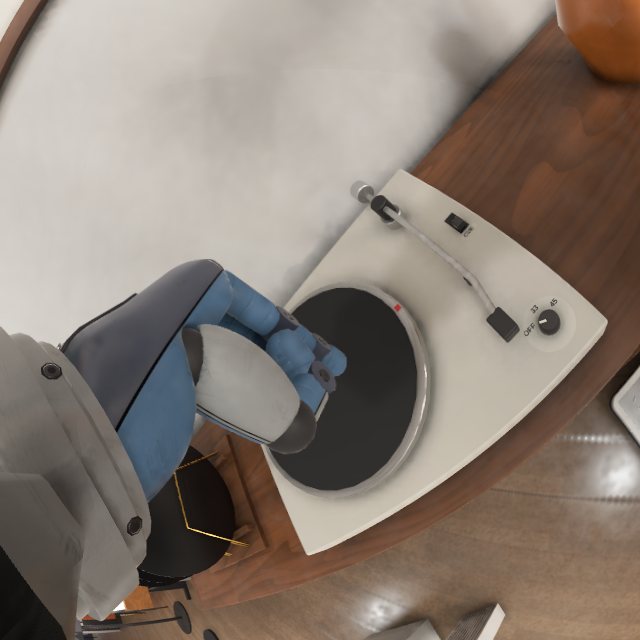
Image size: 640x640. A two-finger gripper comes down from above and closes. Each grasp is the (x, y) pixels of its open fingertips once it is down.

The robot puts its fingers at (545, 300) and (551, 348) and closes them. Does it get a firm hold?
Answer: Yes

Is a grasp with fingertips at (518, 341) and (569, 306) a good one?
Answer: No

